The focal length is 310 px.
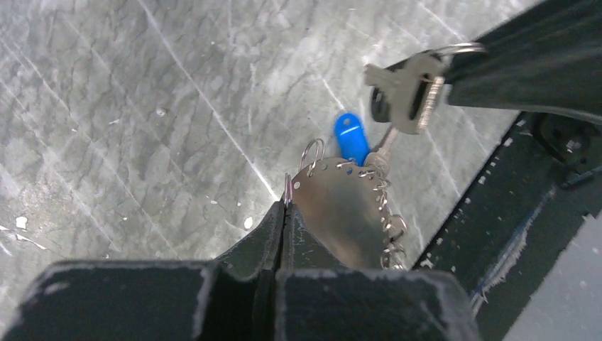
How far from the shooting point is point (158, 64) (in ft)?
0.64

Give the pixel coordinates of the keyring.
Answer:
(341, 213)

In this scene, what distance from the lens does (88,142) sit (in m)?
0.19

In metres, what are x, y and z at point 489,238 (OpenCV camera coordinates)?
(0.163, 0.057, 0.261)

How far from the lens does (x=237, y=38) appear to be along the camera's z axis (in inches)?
7.94

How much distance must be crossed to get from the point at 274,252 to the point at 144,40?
6.88 inches

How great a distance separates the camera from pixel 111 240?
204 millimetres

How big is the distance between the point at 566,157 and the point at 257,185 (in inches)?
10.18

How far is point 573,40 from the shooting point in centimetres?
6.3

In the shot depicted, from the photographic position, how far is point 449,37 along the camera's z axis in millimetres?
230

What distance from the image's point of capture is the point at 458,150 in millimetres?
245

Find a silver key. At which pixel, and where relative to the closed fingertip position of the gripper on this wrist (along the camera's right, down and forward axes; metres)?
[409, 89], offset (0.041, -0.044, -0.050)

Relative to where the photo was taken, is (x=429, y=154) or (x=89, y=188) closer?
(x=89, y=188)

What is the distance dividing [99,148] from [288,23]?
149mm

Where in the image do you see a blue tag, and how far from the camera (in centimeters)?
(352, 139), 21.8 centimeters

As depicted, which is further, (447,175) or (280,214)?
(447,175)

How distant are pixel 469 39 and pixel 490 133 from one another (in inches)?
3.00

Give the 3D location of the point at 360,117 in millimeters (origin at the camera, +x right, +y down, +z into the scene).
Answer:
(44, -40, 225)

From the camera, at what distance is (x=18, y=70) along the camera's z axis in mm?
181

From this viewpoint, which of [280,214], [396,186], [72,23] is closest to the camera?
[280,214]
